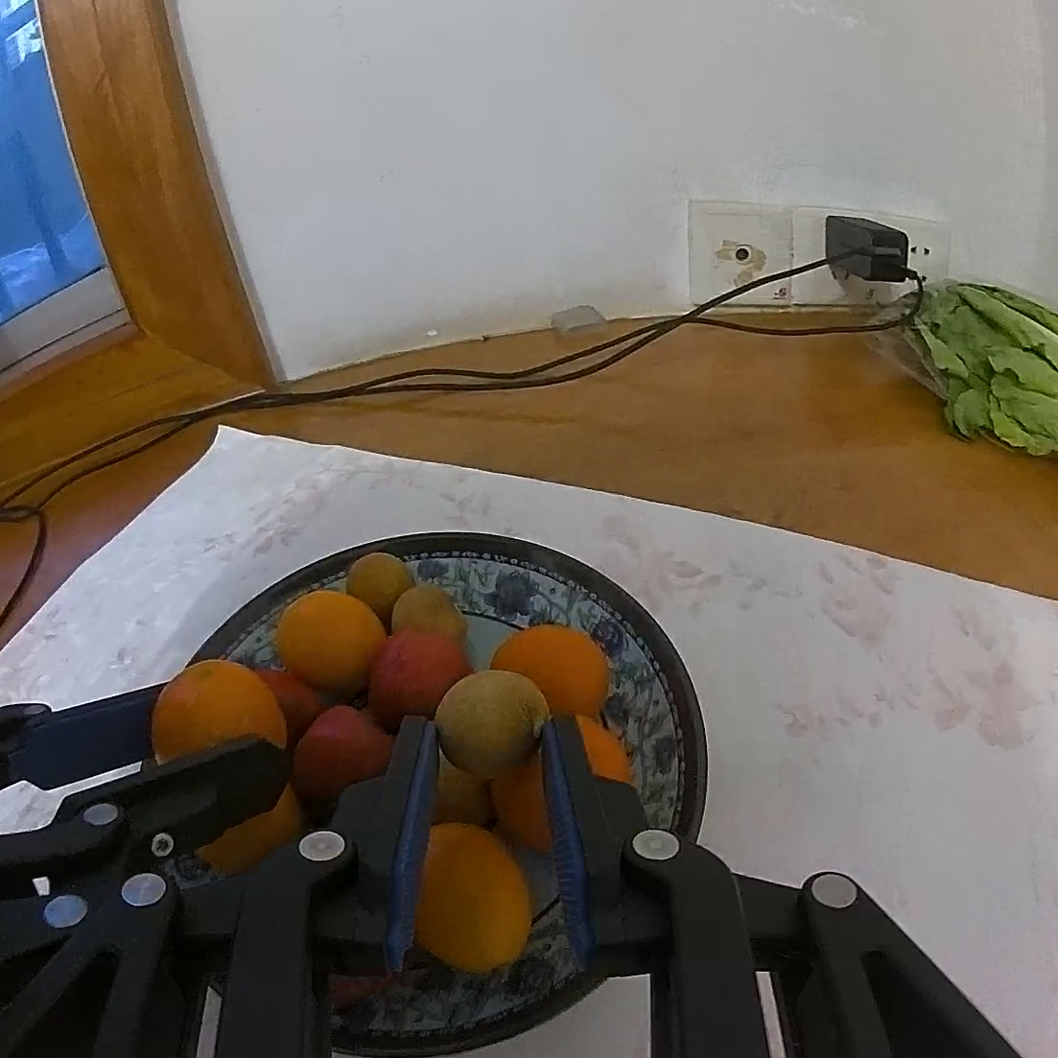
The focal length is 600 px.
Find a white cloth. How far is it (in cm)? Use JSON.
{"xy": [952, 775], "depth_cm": 13.9}
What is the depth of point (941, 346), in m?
0.274
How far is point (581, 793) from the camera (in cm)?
9.4
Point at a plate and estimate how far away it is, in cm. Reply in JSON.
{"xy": [505, 584], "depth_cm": 21.2}
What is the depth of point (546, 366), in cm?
36.8
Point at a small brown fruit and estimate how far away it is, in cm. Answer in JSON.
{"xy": [489, 718], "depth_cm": 11.9}
